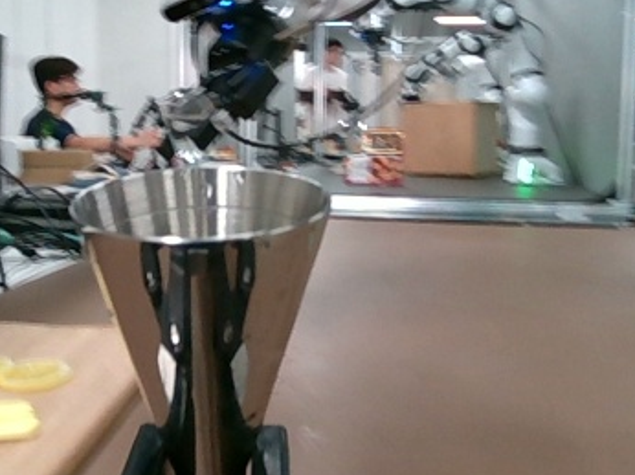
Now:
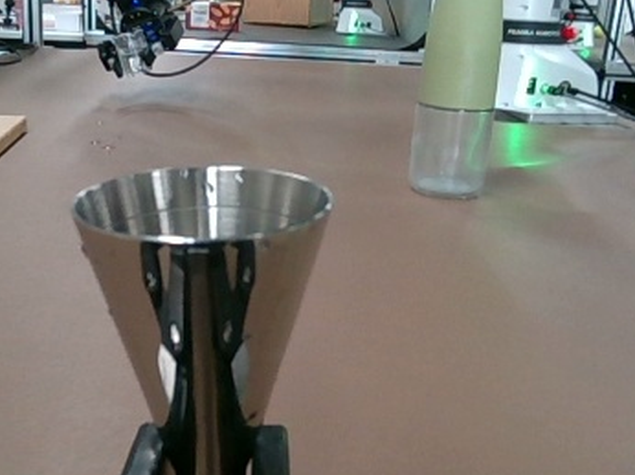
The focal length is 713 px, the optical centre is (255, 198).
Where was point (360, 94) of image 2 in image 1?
[569, 276]
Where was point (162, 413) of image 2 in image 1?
on the gripper
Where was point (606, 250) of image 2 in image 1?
out of view
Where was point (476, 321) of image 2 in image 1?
out of view
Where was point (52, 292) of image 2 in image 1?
out of view
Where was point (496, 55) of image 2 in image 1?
out of view
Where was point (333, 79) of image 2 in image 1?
[526, 252]
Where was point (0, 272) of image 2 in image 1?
out of view
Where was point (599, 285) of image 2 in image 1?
out of view
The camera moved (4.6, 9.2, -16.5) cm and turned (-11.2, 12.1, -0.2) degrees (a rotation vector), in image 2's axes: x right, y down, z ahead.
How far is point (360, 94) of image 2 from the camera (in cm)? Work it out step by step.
Match in image 1: (569, 276)
Lens distortion: small
Corrected for the turn = (569, 276) rotated by (11.2, -12.1, 0.2) degrees = (401, 136)
Shift in y = 136 - 94 = 42 px
Pixels from centre = 136 - 198 = -62 px
Depth = (focal length × move down - pixels from centre × move ahead) / shift = (713 × 9.2 - (-62) × (-16.5)) / 42 = (6559.6 - 1023) / 42 = 5536.6 / 42 = 131.8 cm
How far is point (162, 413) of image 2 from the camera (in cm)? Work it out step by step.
Match in image 1: it moves with the camera, so can't triangulate
Depth ≈ 12.6 cm
